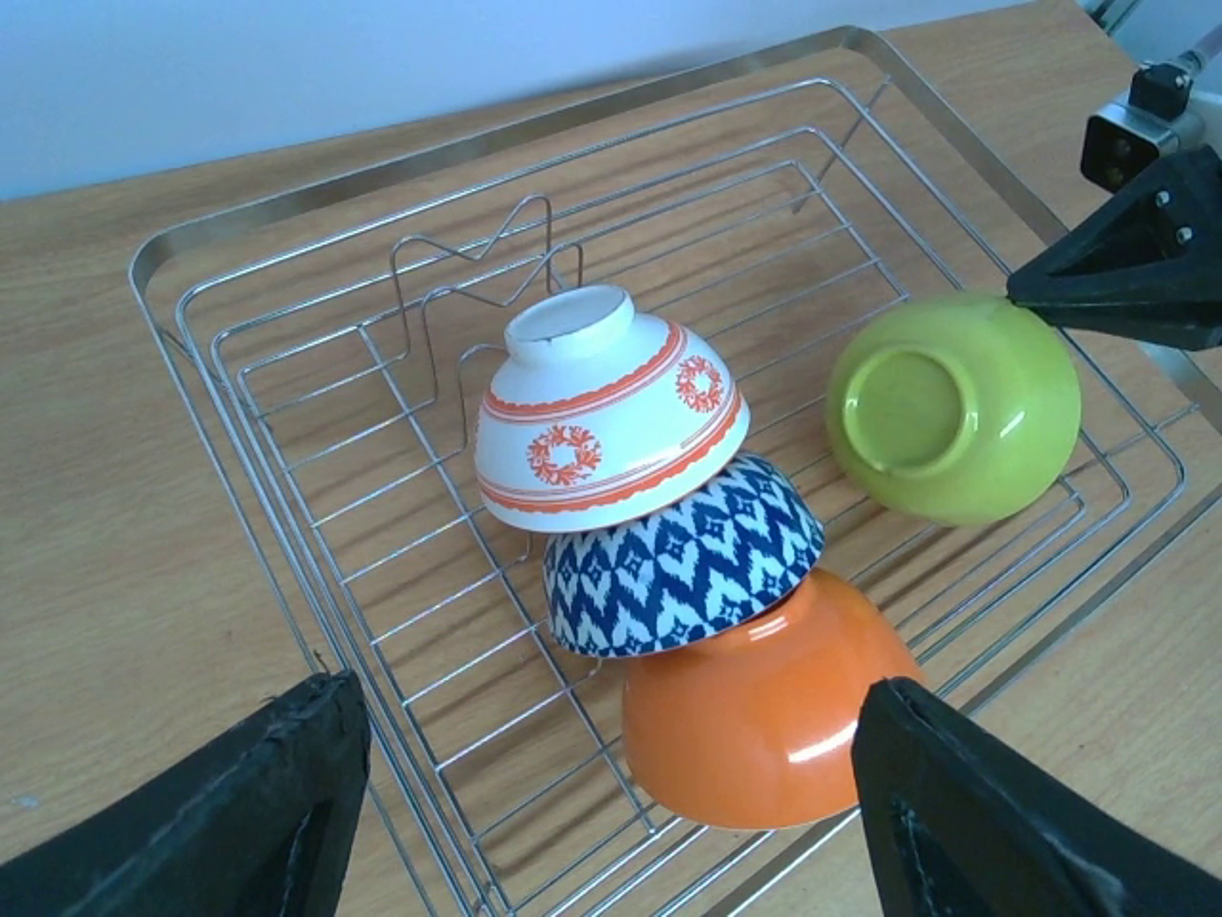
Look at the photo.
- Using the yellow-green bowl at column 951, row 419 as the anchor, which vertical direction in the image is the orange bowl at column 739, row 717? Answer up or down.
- Down
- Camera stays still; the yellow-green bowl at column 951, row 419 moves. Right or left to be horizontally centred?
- Left
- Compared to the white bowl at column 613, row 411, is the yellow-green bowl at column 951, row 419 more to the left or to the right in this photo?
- Right
